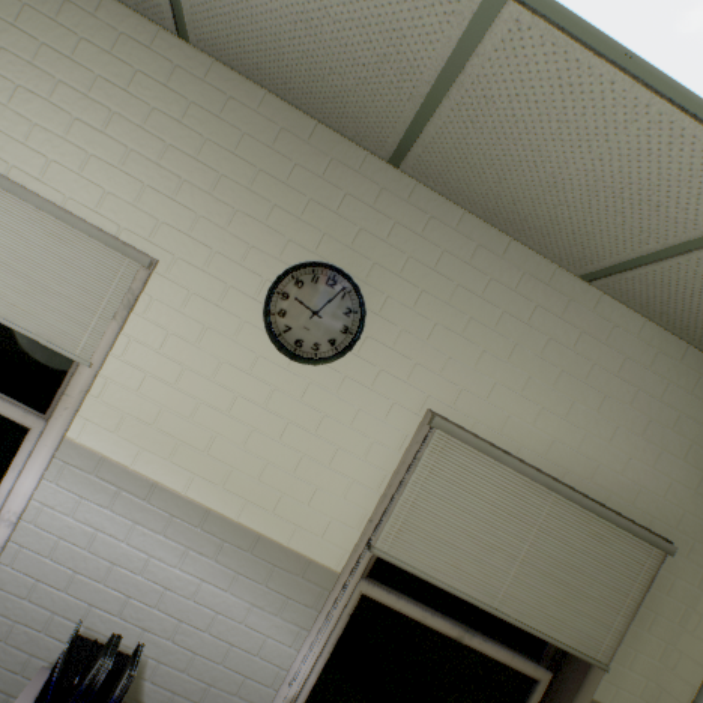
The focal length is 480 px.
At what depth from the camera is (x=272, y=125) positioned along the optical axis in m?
2.14

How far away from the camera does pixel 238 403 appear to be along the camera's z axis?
2041 millimetres

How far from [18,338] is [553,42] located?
7.31ft

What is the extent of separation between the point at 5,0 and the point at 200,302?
1426mm

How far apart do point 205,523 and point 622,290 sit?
82.2 inches

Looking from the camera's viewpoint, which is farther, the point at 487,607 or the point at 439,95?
the point at 487,607

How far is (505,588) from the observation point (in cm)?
216

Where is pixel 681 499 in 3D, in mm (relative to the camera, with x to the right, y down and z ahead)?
(1562, 722, 2411)

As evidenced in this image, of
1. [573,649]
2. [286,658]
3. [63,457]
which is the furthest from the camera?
[573,649]

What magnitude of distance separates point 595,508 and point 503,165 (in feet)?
5.04

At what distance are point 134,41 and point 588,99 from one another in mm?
1763

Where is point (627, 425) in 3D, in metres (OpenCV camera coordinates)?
(1.28, 0.36, 2.38)

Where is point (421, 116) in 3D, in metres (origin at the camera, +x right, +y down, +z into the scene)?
(0.24, -0.83, 1.84)

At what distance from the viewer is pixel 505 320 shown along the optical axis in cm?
229

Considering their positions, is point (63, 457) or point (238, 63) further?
point (238, 63)

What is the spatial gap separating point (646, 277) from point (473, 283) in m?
0.65

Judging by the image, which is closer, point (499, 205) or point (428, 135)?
point (428, 135)

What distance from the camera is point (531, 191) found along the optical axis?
1.92 m

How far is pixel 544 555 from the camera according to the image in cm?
220

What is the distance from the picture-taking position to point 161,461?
1.96 m

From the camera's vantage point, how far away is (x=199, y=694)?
1.93m

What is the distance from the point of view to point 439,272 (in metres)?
2.25

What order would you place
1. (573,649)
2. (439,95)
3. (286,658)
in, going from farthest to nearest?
(573,649)
(286,658)
(439,95)
